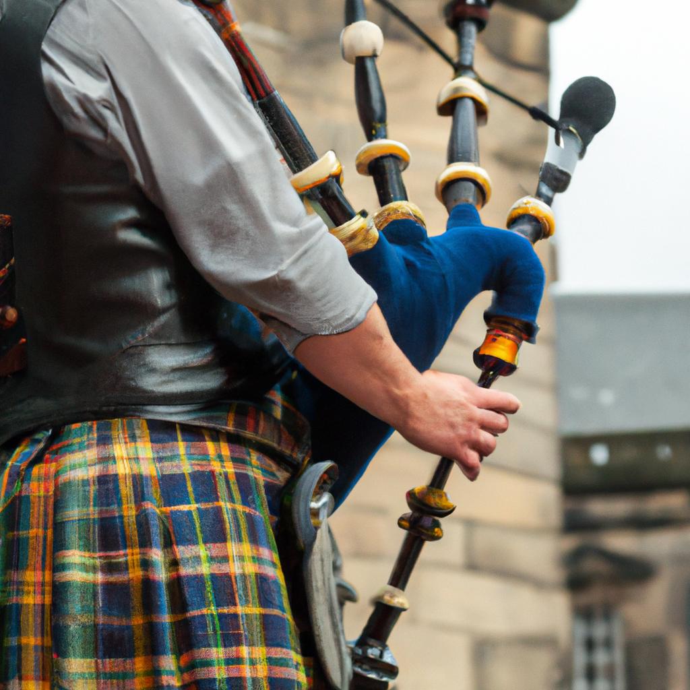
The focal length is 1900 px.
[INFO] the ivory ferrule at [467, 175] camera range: 226.8 centimetres
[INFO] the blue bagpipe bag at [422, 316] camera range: 203.2 centimetres
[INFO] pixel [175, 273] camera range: 194.2 centimetres
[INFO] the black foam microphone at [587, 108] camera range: 237.1 centimetres
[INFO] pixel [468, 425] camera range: 198.0 centimetres
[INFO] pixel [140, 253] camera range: 192.5 centimetres
